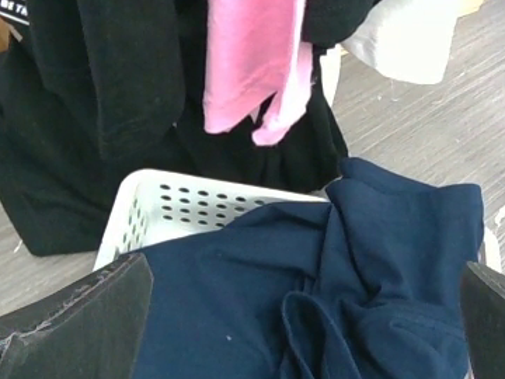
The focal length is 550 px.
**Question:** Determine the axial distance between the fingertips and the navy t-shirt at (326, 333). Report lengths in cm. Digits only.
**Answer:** 8.1

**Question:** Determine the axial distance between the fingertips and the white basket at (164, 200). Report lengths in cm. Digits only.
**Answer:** 20.4

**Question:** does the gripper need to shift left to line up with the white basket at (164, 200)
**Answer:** Yes.

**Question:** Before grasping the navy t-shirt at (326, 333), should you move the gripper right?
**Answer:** Yes.

